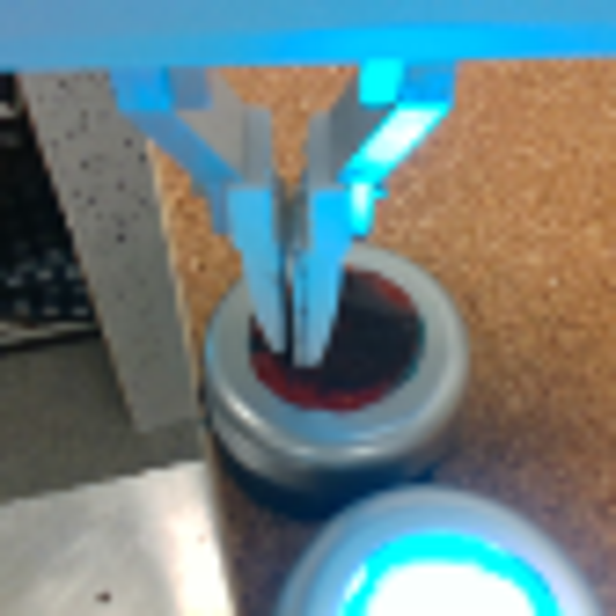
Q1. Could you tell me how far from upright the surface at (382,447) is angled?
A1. About 47 degrees

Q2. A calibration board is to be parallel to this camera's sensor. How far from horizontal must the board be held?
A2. About 36 degrees

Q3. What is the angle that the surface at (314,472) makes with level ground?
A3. About 77 degrees

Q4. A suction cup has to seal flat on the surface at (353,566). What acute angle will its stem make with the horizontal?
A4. About 74 degrees

